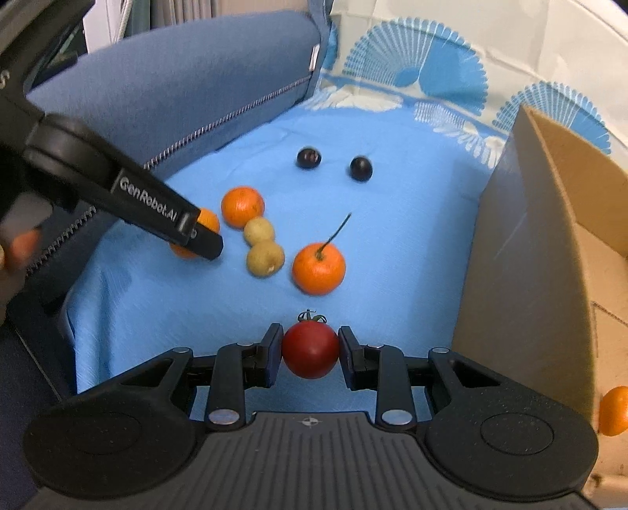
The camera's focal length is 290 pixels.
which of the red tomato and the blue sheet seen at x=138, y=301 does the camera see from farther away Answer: the blue sheet
